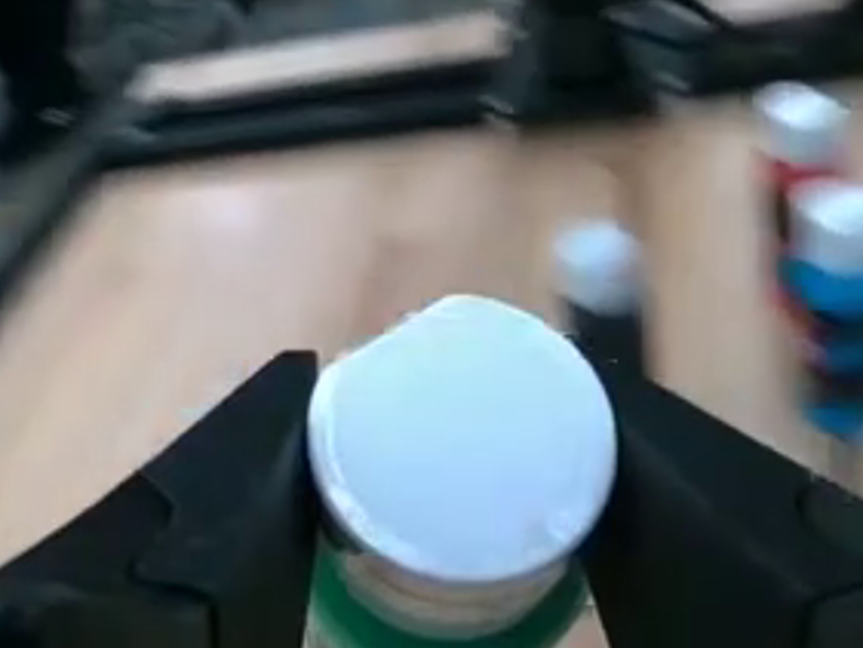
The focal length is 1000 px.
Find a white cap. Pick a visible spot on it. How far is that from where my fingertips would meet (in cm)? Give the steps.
Where the fingertips would meet: at (447, 407), depth ≈ 11.0 cm
White cap: at (459, 419), depth ≈ 8.6 cm
Ahead = object depth − fingertip depth = 8.6 − 11.0 = -2.4 cm
Right of the fingertips ≈ -0.1 cm
Down from the fingertips ≈ -0.3 cm
Distance = √(ahead² + right² + down²) = √((-2.4)² + (-0.1)² + (-0.3)²) = 2.4 cm
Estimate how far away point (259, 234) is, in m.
0.627
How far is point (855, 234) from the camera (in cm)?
34.2
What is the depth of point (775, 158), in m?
0.415
